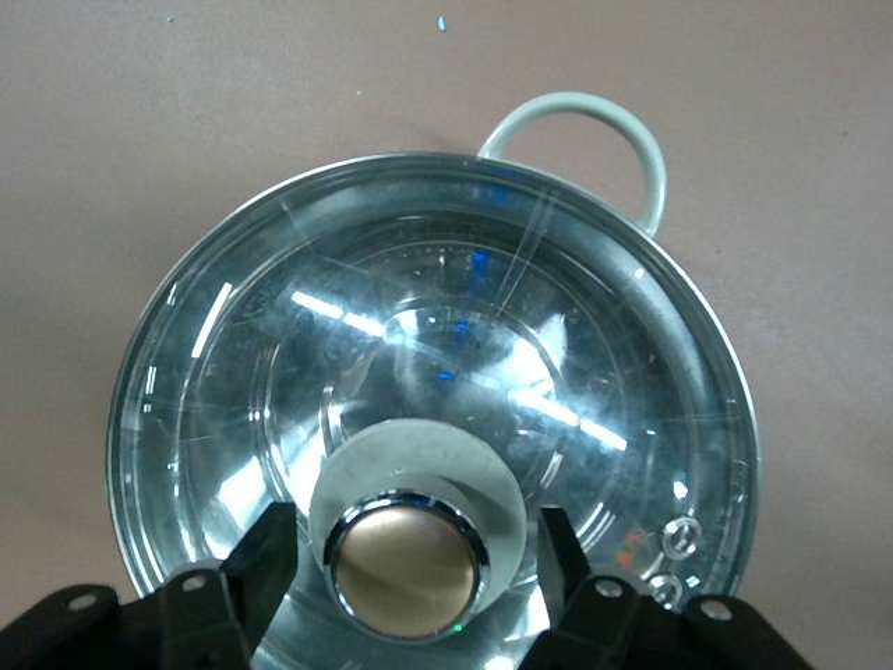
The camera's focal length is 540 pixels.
Operator: Would an on-camera flash light the metallic knob more strongly than the lid?
1. yes
2. no
Robot: 1. yes
Operator: If depth is the z coordinate along the optical axis, pointing away from the lens, is the depth of the lid lower than that of the metallic knob?
1. no
2. yes
Robot: 1. no
